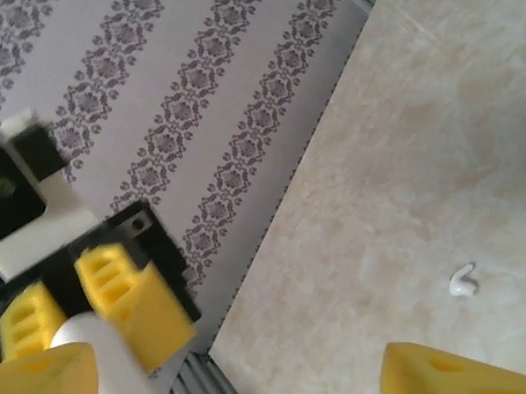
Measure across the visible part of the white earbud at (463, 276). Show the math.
Real span ≈ 2.8 cm
Edges: (463, 266), (463, 296)
Apparent span = 296 - 266 = 30 px
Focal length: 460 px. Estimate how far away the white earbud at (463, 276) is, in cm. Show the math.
Distance from the camera = focal length · real span / apparent span = 460 · 2.8 / 30 = 42.9 cm
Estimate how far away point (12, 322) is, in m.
0.175
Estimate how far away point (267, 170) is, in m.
0.820
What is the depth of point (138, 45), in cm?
70.8
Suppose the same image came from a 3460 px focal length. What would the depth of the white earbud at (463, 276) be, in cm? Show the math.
Distance from the camera = focal length · real span / apparent span = 3460 · 2.8 / 30 = 322.9 cm
